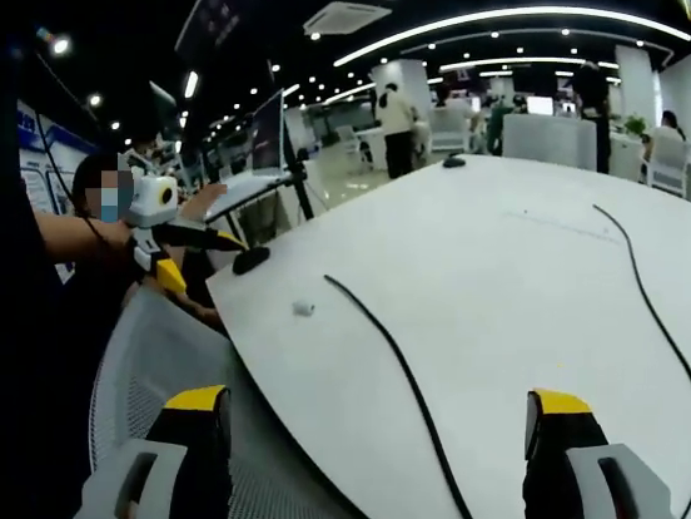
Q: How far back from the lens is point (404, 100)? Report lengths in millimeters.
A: 3078mm
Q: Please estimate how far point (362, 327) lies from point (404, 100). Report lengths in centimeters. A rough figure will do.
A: 363cm
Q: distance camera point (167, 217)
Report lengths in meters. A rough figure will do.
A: 0.31m
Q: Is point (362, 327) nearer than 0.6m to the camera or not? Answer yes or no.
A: Yes
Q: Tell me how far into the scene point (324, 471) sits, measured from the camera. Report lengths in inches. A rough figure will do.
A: 7in
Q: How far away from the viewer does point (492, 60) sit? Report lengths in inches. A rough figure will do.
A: 157in
